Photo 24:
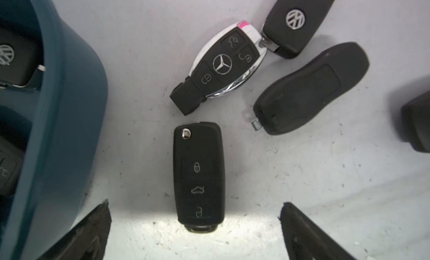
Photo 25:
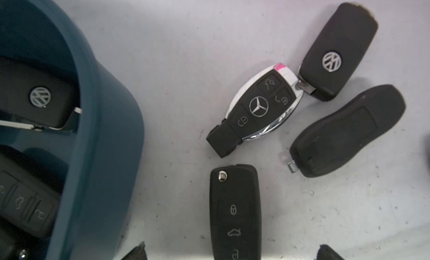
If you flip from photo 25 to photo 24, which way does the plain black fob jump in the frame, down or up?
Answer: Up.
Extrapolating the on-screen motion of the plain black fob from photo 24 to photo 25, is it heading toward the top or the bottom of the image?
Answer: The bottom.
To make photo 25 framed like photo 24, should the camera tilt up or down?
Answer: Down.
